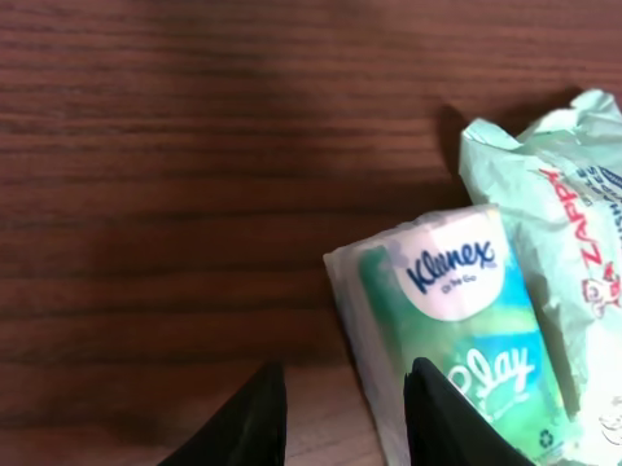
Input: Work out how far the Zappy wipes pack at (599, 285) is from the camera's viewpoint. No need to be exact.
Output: Approximately 0.11 metres
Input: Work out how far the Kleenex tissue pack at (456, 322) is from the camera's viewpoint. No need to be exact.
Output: Approximately 0.10 metres
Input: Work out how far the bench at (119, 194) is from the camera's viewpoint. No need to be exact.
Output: Approximately 0.12 metres
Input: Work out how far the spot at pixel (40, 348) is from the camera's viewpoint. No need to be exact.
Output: Approximately 0.11 metres
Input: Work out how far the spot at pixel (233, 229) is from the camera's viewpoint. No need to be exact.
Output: Approximately 0.13 metres
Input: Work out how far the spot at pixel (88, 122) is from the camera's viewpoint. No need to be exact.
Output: Approximately 0.12 metres
